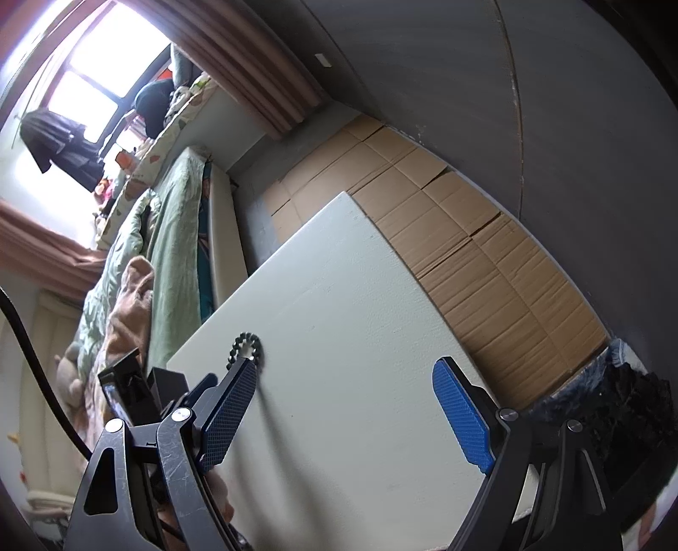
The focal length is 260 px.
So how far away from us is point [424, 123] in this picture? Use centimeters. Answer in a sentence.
The camera sees point [424, 123] at a depth of 67 centimetres.
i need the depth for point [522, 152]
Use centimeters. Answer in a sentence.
Seen from the camera, point [522, 152] lies at a depth of 37 centimetres.
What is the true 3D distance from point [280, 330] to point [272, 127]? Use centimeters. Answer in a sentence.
Point [280, 330] and point [272, 127] sit about 144 centimetres from each other.
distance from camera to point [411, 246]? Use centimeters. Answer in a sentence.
The image puts point [411, 246] at a depth of 72 centimetres.
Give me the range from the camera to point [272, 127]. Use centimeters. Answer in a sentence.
The distance between the lens and point [272, 127] is 125 centimetres.
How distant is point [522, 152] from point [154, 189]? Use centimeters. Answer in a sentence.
Point [154, 189] and point [522, 152] sit about 180 centimetres from each other.
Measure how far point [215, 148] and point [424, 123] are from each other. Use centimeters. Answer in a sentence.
Going straight from point [215, 148] to point [424, 123] covers 130 centimetres.
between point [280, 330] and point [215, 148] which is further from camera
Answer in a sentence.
In this photo, of point [280, 330] and point [215, 148], the more distant one is point [215, 148].
